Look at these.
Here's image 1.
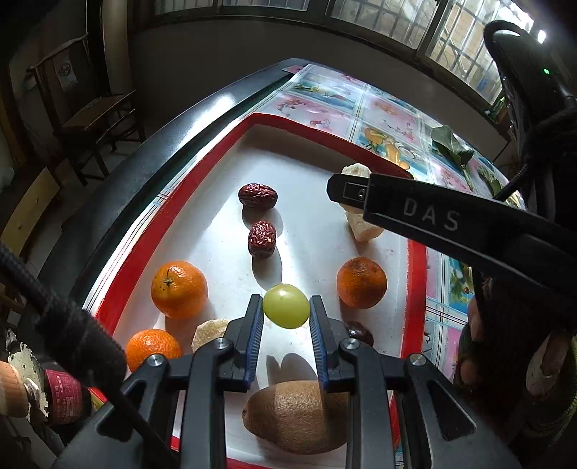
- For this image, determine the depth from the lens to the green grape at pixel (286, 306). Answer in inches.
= 4.4
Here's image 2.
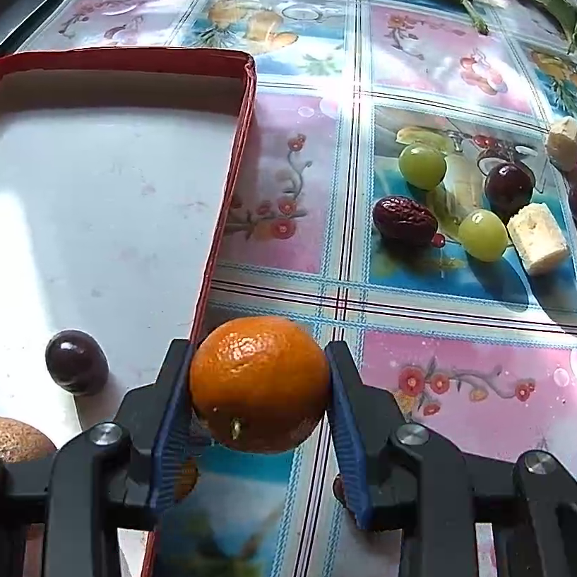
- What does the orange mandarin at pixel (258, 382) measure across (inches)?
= 1.3
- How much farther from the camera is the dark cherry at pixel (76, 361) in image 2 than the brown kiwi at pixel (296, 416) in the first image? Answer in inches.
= 2.7
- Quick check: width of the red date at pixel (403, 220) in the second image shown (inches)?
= 0.9
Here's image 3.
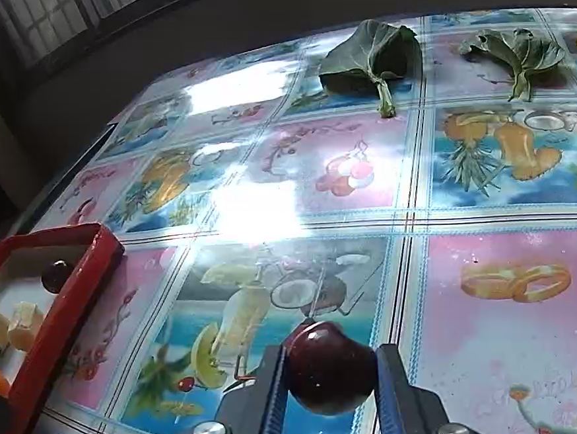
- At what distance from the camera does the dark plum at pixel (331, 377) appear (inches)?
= 4.3
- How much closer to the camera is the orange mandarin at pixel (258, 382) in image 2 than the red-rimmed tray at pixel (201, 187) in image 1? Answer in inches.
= 3.3
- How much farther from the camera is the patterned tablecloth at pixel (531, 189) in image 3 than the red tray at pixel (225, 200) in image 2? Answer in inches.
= 1.2
